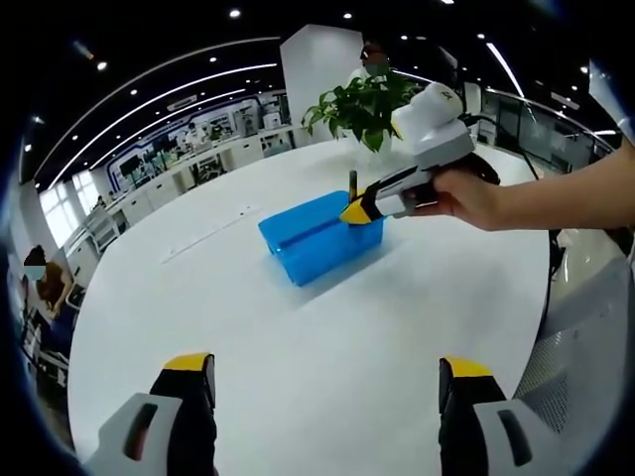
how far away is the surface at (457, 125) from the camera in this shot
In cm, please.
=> Approximately 13.3cm.
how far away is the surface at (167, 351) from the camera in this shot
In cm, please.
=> Approximately 20.8cm.
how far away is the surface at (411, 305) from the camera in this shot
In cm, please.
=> Approximately 23.1cm.
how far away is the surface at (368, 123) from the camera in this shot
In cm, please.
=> Approximately 50.8cm.
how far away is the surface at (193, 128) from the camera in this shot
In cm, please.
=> Approximately 323.9cm.
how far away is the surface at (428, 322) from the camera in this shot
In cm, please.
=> Approximately 20.9cm.
